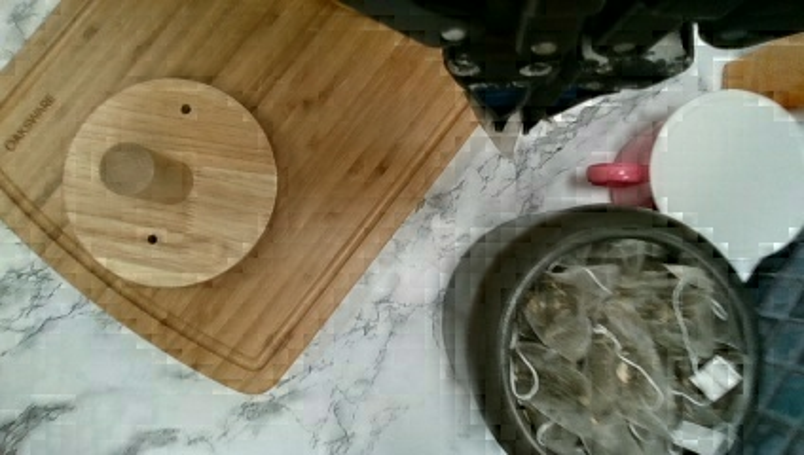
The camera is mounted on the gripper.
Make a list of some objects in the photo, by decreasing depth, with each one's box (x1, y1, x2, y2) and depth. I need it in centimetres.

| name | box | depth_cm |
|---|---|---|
| wooden cutting board | [722, 34, 804, 110] | 43.3 |
| wooden cutting board | [0, 0, 476, 392] | 42.8 |
| red mug | [586, 123, 664, 209] | 37.9 |
| white round lid | [650, 91, 804, 279] | 37.2 |
| round wooden lid | [63, 80, 277, 286] | 35.7 |
| dark metal pot | [442, 205, 758, 455] | 31.4 |
| tea bag | [607, 239, 667, 277] | 30.4 |
| tea bag | [666, 265, 722, 372] | 30.3 |
| tea bag | [521, 284, 592, 362] | 29.9 |
| tea bag | [671, 377, 722, 428] | 29.9 |
| tea bag | [605, 300, 666, 381] | 29.7 |
| tea bag | [594, 324, 667, 410] | 29.6 |
| tea bag | [546, 264, 620, 300] | 29.5 |
| tea bag | [622, 406, 677, 440] | 29.5 |
| tea bag | [518, 343, 592, 436] | 29.4 |

